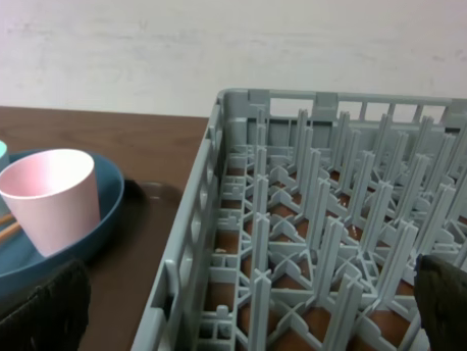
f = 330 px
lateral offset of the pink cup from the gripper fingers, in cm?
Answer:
18.7 left
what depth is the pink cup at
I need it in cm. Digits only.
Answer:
31.0
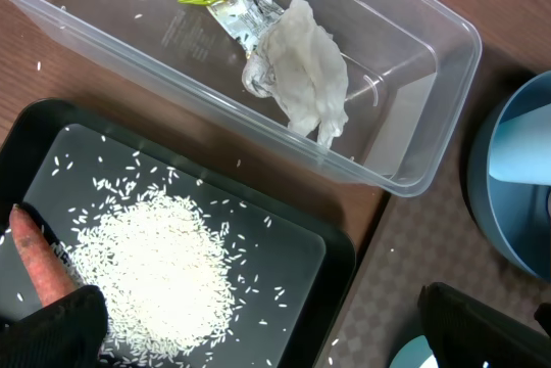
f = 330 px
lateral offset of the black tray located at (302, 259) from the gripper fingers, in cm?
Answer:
3.8 right
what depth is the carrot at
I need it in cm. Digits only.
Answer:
24.2
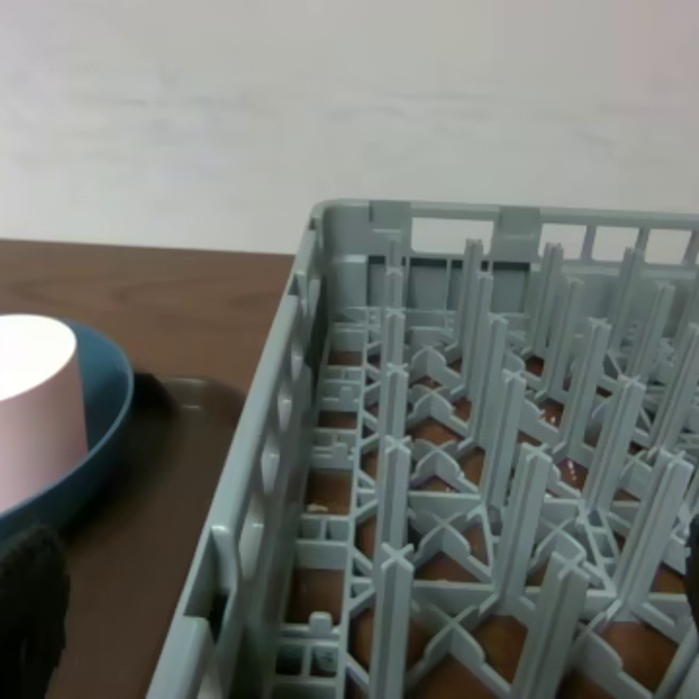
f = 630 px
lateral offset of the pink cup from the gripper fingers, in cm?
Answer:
14.6 left
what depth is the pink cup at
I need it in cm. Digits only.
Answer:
26.6
